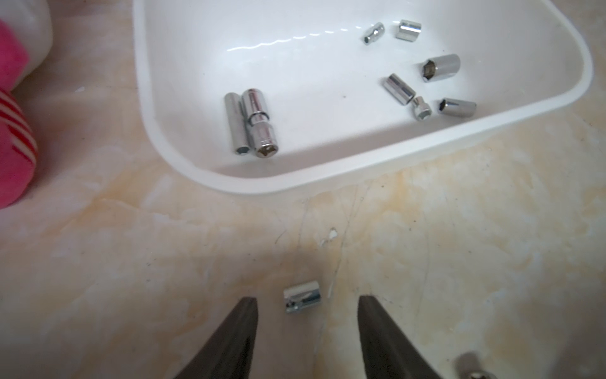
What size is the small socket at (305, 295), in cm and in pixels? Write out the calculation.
True span ~ 2.1 cm
Endpoints: (284, 301), (320, 292)
Span in pixels = sqrt((320 - 284)**2 + (301 - 292)**2) = 37 px
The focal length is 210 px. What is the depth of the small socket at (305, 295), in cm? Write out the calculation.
Depth = focal length * true span / span in pixels = 210 * 2.1 / 37 = 11.9 cm
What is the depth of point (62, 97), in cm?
16.4
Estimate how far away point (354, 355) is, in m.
0.122
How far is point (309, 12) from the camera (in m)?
0.179
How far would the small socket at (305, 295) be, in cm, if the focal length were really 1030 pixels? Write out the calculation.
Depth = focal length * true span / span in pixels = 1030 * 2.1 / 37 = 58.5 cm
